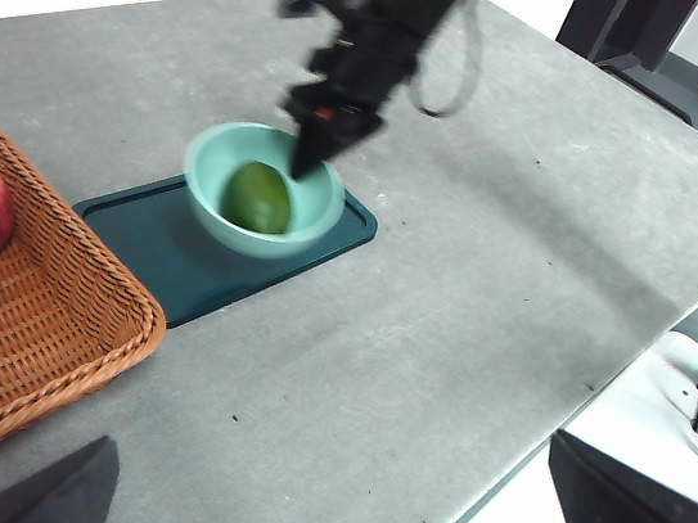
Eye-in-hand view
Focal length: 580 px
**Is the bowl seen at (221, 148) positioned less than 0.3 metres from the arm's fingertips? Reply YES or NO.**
NO

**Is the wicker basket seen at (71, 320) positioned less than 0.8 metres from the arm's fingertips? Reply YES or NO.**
YES

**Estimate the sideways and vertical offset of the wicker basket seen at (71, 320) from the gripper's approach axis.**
left by 0.204 metres / down by 0.095 metres

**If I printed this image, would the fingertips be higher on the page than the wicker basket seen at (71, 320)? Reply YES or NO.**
NO

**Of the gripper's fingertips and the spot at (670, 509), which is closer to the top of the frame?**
the gripper's fingertips

